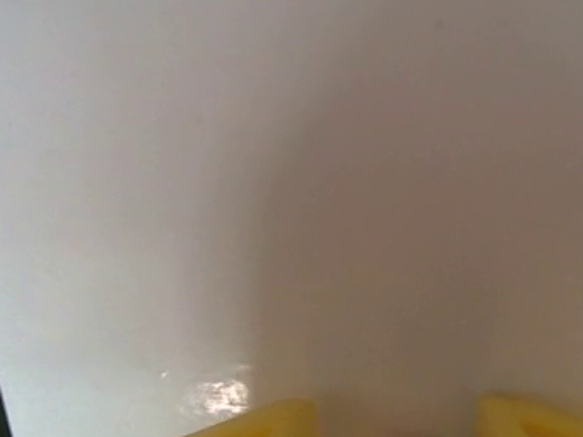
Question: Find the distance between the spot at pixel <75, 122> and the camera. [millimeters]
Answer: Around 95 millimeters.

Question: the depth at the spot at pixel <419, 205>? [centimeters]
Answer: Around 8.5 centimeters.

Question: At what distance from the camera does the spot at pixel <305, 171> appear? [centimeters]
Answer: Around 8.8 centimeters.

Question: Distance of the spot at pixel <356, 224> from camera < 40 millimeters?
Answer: No.

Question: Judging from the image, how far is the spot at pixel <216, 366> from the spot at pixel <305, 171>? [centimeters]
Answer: Around 3.2 centimeters.

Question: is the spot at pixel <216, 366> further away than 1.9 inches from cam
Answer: Yes.

